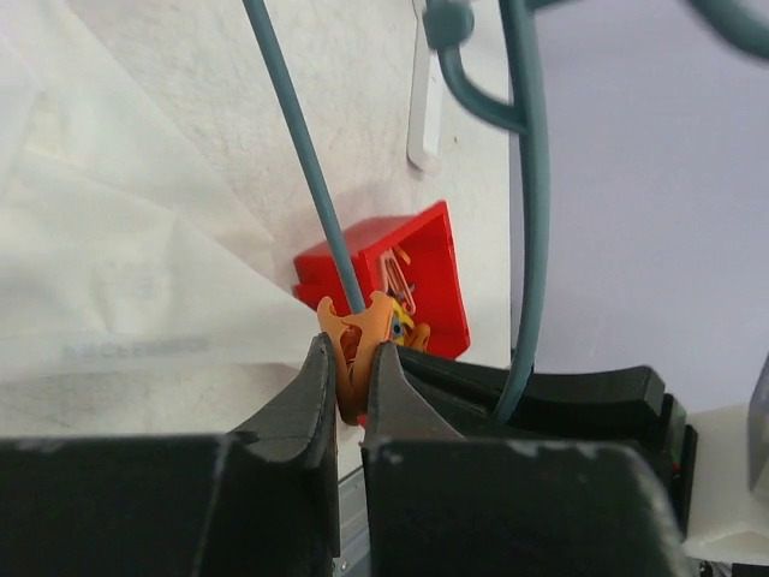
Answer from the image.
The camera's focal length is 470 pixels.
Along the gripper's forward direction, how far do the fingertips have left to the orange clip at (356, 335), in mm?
8
